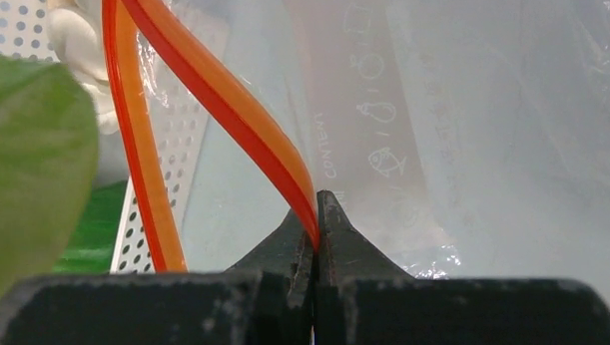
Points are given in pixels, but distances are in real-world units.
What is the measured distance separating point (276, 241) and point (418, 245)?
0.776 feet

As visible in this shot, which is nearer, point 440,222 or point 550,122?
point 550,122

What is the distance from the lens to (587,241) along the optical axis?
26.5cm

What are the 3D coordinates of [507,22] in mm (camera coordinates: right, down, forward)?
(131, -97, 268)

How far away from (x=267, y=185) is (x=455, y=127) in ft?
0.528

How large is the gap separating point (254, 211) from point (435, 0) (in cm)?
22.2

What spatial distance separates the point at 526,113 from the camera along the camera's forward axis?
0.887ft

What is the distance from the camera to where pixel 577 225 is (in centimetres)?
26.6

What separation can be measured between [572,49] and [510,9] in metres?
0.045

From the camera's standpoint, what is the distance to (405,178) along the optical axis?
1.022ft

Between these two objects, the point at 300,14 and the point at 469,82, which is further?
the point at 300,14

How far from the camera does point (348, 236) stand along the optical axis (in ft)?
0.330

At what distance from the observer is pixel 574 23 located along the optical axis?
9.91 inches

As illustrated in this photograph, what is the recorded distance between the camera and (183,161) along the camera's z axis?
37.5 cm

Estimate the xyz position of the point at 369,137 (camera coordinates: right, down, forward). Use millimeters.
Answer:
(48, -27, 317)

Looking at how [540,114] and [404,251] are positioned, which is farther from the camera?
[404,251]

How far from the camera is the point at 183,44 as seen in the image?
10.9 cm
